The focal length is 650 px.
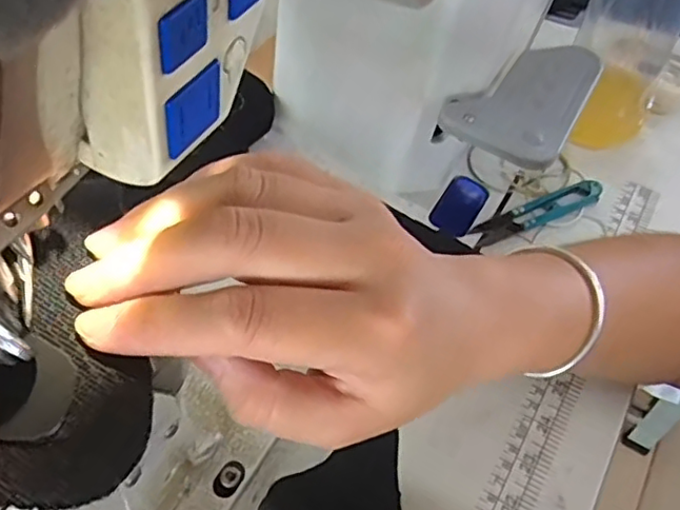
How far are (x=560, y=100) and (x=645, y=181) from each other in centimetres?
15.8

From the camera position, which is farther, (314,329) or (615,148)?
(615,148)

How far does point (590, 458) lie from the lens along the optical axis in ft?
1.159

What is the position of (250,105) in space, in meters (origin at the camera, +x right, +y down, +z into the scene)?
(-0.060, -0.100, 0.438)

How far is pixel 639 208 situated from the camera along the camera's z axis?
47.5 centimetres

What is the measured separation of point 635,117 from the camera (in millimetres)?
522

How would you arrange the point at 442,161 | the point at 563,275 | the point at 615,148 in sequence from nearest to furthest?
the point at 563,275
the point at 442,161
the point at 615,148

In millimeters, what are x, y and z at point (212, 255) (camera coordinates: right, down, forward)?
(-32, 0, 161)

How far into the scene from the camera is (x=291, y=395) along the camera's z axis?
18.5 centimetres

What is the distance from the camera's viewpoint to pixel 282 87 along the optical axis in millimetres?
434

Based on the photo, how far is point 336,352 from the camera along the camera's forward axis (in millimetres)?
167

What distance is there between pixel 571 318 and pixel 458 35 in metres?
0.159

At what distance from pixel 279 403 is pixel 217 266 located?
4.7cm

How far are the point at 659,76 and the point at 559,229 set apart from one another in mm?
183

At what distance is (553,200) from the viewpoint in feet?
1.533

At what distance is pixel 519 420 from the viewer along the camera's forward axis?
1.202ft

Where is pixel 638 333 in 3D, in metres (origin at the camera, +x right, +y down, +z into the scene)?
(0.152, 0.040, 0.333)

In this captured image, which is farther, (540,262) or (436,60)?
(436,60)

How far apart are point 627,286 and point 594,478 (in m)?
0.105

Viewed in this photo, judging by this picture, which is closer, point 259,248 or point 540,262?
point 259,248

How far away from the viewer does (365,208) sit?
0.189 metres

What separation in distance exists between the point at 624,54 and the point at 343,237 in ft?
1.567

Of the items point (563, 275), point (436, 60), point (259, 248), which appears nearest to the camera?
point (259, 248)
